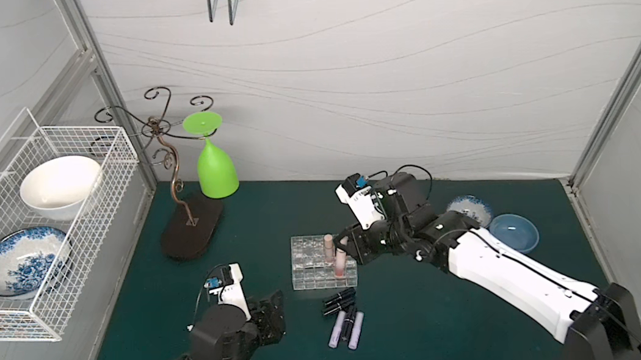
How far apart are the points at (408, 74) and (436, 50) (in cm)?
7.9
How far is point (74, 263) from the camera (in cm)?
63.6
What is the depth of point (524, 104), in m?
1.089
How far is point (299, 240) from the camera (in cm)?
103.9
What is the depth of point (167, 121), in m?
0.906
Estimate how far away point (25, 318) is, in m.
0.548
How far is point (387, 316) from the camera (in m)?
0.962
